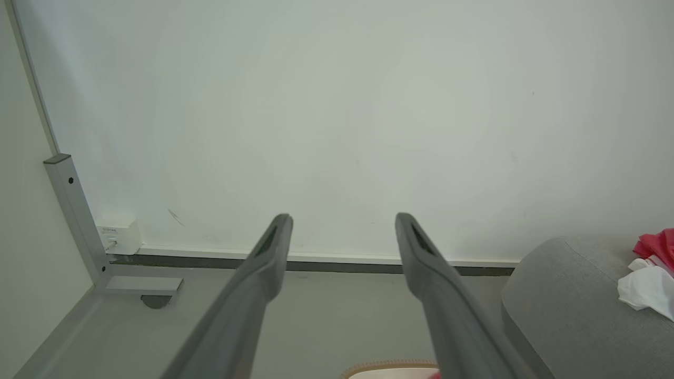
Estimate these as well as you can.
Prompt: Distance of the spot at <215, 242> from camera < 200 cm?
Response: yes

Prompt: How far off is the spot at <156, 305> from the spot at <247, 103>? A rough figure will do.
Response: around 53 cm

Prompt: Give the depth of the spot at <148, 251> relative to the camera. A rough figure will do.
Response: around 69 cm

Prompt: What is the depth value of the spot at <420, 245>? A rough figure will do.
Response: around 9 cm

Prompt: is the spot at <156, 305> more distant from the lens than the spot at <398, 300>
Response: no

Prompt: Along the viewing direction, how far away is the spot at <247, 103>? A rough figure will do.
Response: around 56 cm

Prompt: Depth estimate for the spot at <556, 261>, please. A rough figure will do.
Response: around 52 cm

